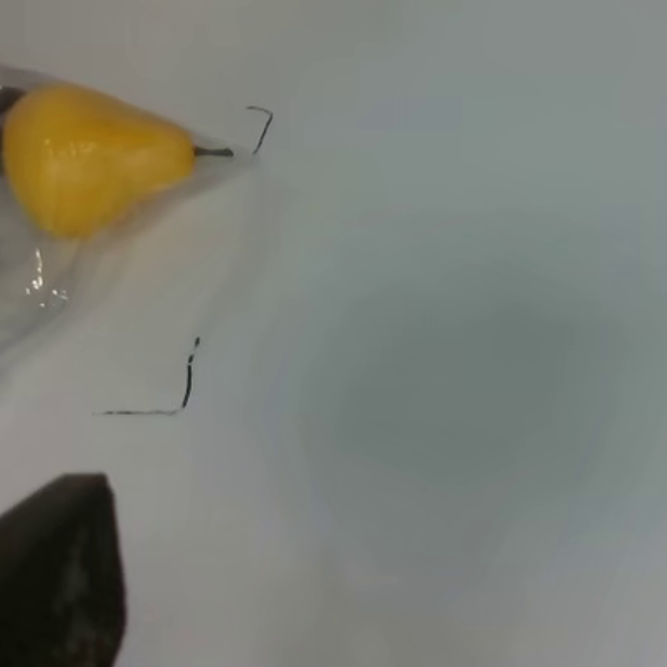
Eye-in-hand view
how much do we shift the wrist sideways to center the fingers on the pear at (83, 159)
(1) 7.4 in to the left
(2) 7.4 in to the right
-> (1) 7.4 in to the left
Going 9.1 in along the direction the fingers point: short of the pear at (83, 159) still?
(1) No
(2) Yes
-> (2) Yes
